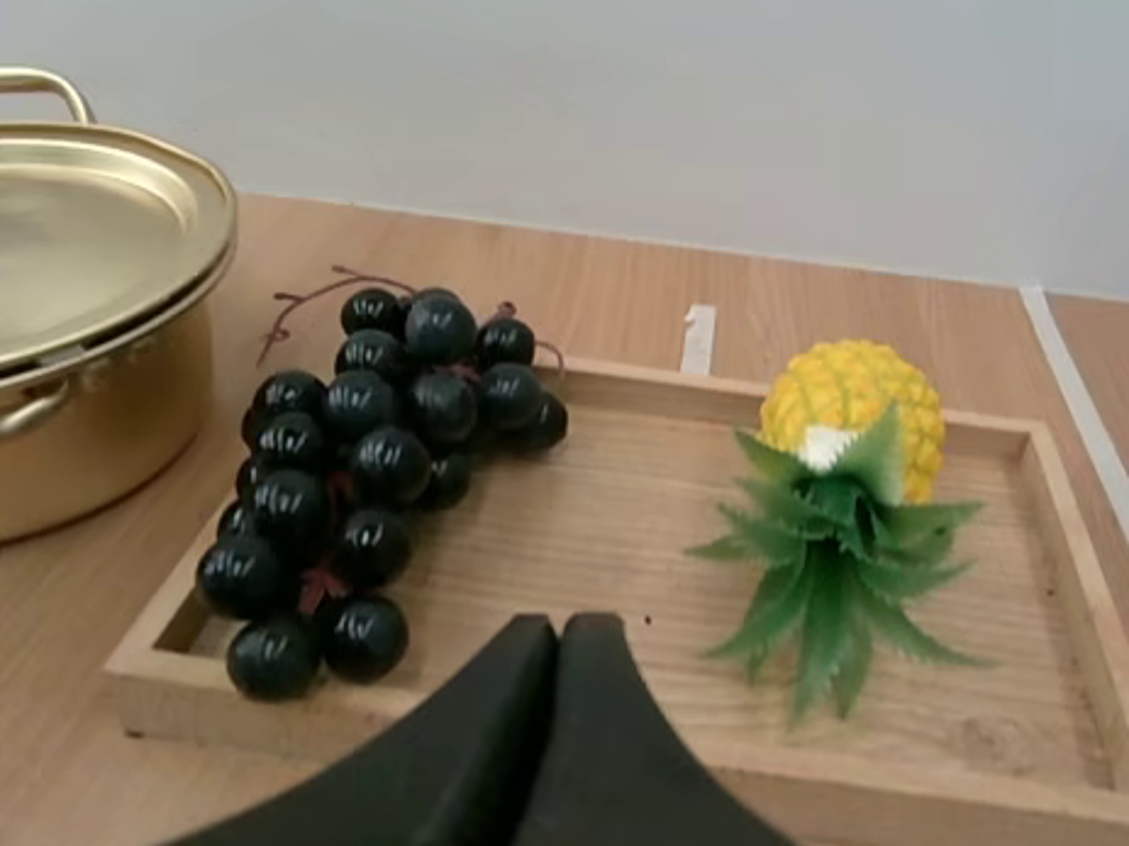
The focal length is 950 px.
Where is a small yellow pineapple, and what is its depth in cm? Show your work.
Pixel: (842, 386)
Opposite edges: (782, 377), (942, 442)
Span in pixels = sqrt((942 - 782)^2 + (442 - 377)^2) = 173 px
Real span: about 5.1 cm
Depth = focal length * real span / span in pixels = 950 * 5.1 / 173 = 28.0 cm
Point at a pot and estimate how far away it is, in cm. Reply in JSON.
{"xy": [57, 252], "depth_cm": 28.2}
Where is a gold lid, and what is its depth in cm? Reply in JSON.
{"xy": [106, 223], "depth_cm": 30.2}
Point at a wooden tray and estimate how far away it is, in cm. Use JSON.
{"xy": [1025, 759], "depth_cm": 24.4}
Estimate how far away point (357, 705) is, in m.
0.223
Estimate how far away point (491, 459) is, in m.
0.320
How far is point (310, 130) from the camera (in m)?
0.465
